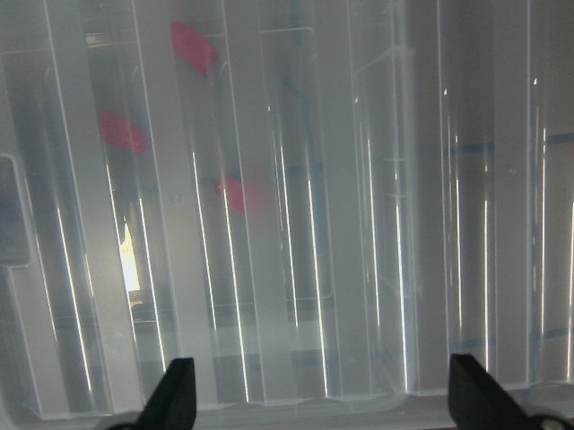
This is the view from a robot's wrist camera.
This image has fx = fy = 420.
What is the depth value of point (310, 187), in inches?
12.0
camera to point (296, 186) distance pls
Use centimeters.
30.4
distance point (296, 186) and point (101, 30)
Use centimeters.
17.2
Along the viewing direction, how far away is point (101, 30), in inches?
11.2
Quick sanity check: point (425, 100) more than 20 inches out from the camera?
No.
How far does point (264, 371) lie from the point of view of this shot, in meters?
0.329
